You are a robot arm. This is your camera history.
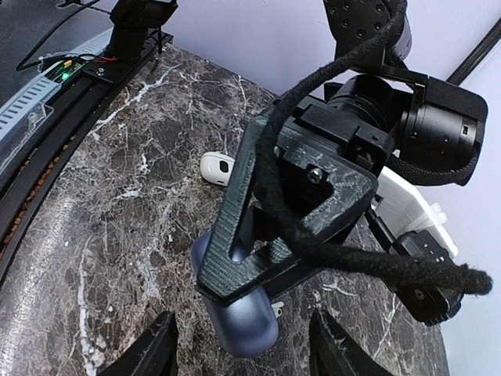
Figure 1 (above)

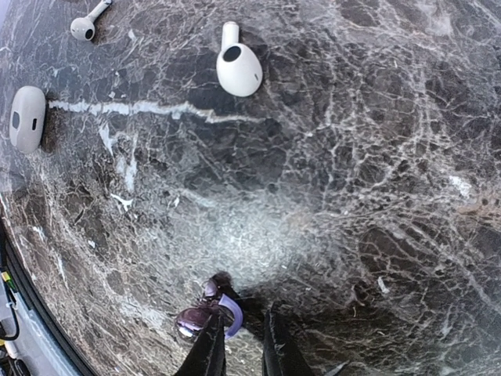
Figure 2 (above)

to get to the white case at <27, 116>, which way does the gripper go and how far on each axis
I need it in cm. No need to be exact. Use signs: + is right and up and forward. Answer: (-16, 7, 9)
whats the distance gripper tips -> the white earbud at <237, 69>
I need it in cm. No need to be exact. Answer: 9
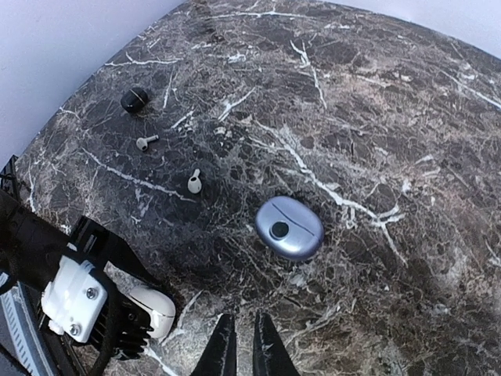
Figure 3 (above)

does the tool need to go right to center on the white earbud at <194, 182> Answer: no
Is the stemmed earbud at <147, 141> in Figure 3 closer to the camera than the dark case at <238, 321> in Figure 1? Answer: no
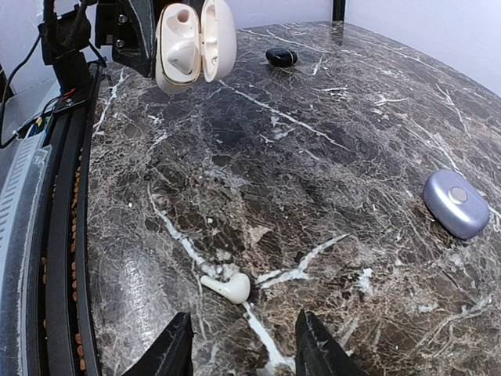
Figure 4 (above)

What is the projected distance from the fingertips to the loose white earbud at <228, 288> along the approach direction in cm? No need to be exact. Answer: 5
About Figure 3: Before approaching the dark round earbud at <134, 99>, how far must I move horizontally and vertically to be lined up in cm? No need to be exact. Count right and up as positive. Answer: (-18, 5)
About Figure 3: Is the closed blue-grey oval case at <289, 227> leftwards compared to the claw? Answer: no
